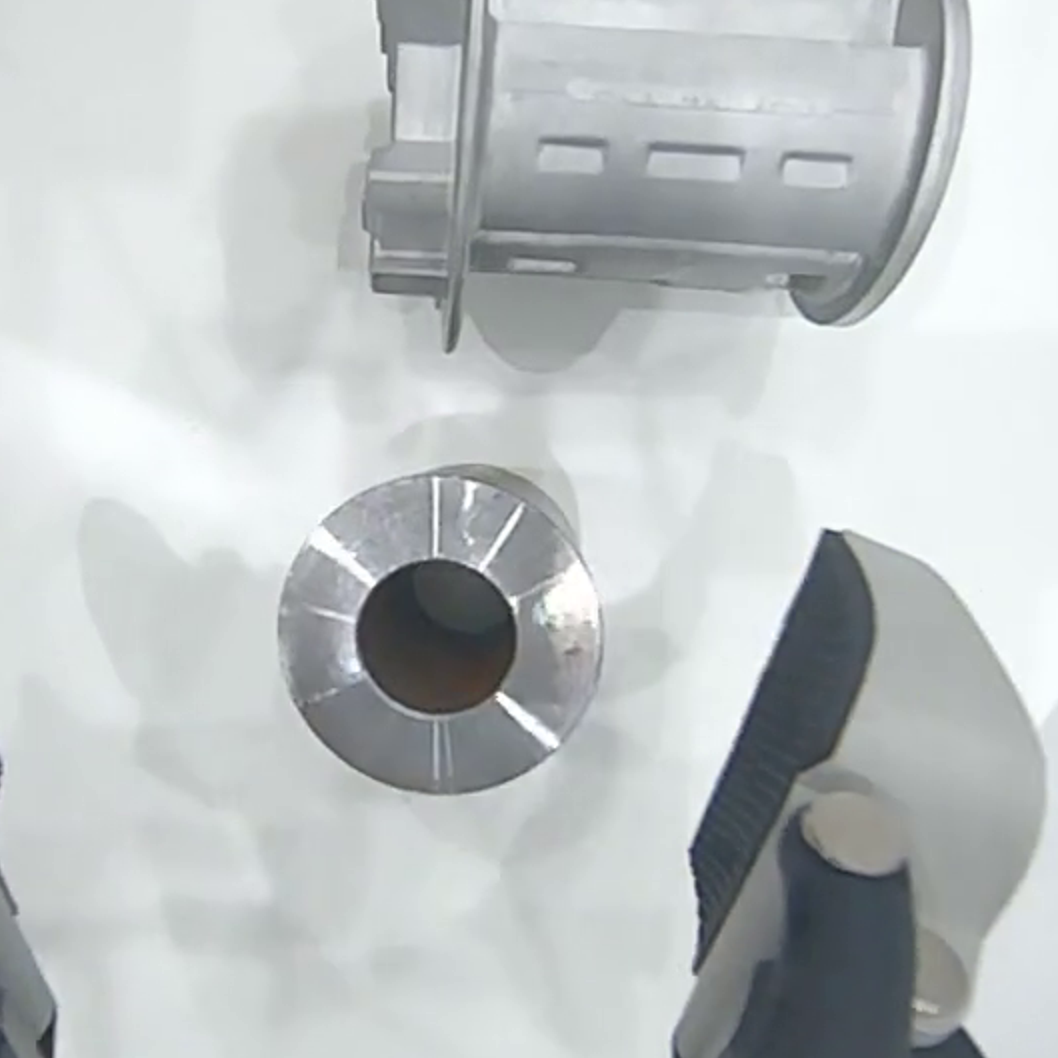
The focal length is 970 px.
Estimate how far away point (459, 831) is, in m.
0.172
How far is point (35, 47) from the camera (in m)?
0.160
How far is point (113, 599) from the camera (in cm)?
17.4
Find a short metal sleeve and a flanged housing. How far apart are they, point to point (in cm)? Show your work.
Short metal sleeve: pixel (443, 657), depth ≈ 12.1 cm
Flanged housing: pixel (677, 133), depth ≈ 10.3 cm
Difference in the image plane ≈ 6.4 cm
Depth difference = 12.1 − 10.3 = 1.8 cm
Total distance = √(difference in the image plane² + depth difference²) = √(6.4² + 1.8²) = 6.6 cm
